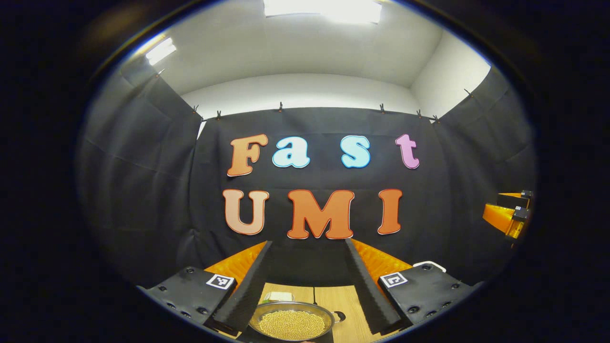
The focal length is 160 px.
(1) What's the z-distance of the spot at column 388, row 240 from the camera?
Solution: 65.5 centimeters.
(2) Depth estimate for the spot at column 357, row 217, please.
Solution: 69.2 centimeters.
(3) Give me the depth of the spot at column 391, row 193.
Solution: 67.7 centimeters.
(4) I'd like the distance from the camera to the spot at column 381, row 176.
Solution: 70.8 centimeters.
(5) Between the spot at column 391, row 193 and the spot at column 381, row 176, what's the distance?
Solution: 11.4 centimeters.
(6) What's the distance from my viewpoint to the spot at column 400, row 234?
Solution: 65.1 centimeters.
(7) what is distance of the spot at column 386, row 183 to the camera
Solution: 70.0 centimeters.
